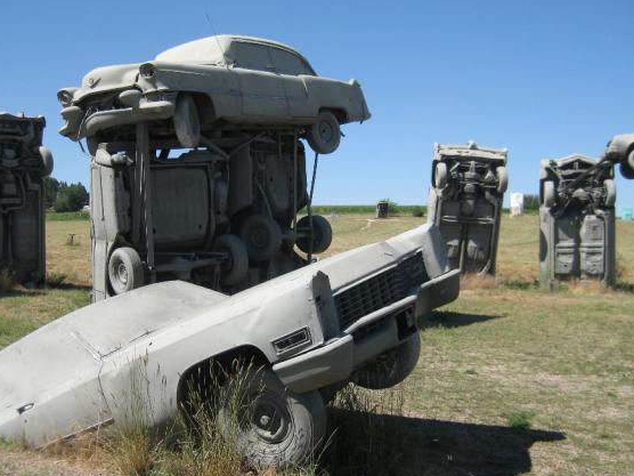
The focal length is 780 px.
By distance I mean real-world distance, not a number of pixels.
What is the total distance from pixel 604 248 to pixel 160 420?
1402 centimetres

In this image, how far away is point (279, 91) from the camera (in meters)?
11.0

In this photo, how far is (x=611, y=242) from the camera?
16.7 metres

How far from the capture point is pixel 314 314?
4.33 m

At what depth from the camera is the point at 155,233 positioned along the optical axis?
34.4 feet

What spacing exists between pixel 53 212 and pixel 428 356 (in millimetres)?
49228

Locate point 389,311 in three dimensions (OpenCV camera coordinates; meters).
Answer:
(0.44, 0.44, 4.71)

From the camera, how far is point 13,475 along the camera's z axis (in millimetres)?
4547

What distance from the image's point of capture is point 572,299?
1527 centimetres

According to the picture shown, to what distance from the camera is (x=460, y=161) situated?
1621 cm

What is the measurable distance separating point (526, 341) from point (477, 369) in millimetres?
2115

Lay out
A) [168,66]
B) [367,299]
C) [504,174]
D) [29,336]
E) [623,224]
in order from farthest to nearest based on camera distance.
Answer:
[623,224]
[504,174]
[168,66]
[29,336]
[367,299]

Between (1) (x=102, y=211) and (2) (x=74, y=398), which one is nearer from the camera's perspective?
(2) (x=74, y=398)

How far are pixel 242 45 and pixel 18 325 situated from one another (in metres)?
5.03

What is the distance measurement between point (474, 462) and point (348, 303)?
1.79m

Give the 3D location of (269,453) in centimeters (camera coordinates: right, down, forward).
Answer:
(-28, 128, 460)

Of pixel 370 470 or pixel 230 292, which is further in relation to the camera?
pixel 230 292

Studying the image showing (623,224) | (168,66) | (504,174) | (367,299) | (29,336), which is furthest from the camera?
(623,224)

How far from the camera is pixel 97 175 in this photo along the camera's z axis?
10.4 metres

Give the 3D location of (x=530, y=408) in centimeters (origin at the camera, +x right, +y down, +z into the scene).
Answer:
(197, 157, 717)

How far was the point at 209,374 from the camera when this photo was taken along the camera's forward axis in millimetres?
4985

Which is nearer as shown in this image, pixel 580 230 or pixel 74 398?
pixel 74 398

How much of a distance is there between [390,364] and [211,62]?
6495 mm
